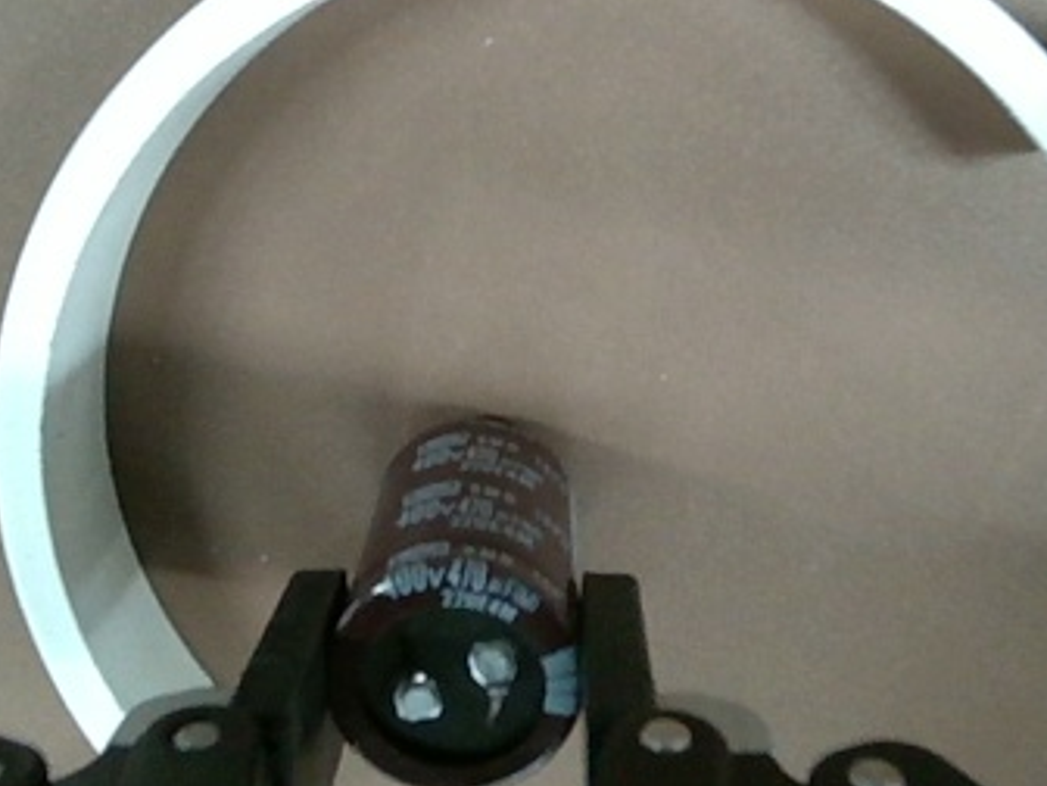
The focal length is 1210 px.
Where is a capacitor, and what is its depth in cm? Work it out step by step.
Location: (453, 640)
Opposite edges: (350, 605), (578, 605)
Size in pixels = 578 - 350 = 228 px
Real size ≈ 2.7 cm
Distance = focal length · real size / size in pixels = 1210 · 2.7 / 228 = 14.3 cm
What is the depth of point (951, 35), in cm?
14.1
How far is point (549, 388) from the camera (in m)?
0.180
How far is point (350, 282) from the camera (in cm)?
17.6
